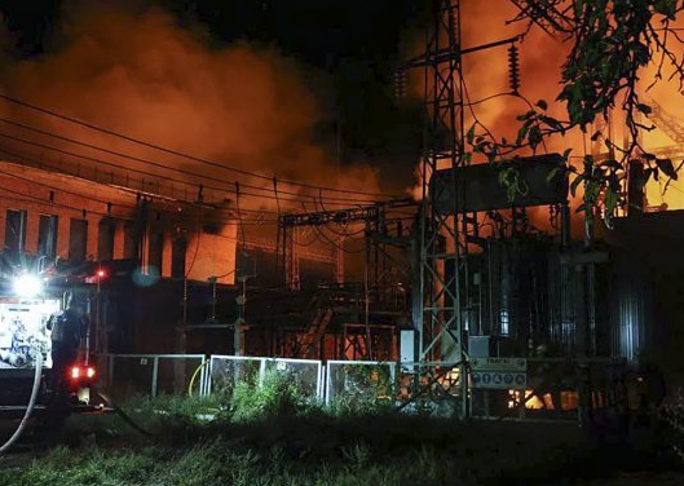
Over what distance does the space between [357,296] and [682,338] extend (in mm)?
11777

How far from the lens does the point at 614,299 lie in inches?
816

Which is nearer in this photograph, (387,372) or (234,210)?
(387,372)

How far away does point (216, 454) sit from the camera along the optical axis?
1085 centimetres

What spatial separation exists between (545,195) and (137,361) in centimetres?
1242

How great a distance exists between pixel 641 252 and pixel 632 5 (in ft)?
64.1

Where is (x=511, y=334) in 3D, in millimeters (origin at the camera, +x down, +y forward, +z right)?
(2537, 20981, 4711)

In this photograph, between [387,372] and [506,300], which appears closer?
[387,372]

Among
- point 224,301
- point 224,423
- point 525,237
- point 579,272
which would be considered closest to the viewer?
point 224,423

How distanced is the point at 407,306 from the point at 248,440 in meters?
17.9

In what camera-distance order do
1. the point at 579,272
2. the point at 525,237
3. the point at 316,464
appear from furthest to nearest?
the point at 525,237, the point at 579,272, the point at 316,464

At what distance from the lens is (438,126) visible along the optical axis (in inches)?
674

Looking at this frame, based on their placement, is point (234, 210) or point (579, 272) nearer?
point (579, 272)

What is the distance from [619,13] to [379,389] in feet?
41.4

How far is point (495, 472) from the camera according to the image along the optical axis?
10.6 metres

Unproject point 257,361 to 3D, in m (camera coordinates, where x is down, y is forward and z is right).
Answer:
(2.89, 18.55, -2.05)

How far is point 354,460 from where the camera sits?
11.2 m

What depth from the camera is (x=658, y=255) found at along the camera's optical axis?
2450cm

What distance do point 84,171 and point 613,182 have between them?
33226mm

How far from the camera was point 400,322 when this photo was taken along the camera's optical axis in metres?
27.5

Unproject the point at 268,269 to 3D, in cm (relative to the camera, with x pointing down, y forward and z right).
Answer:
(155, 4422, -427)

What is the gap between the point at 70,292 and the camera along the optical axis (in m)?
15.9

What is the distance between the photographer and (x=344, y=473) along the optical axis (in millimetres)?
10176
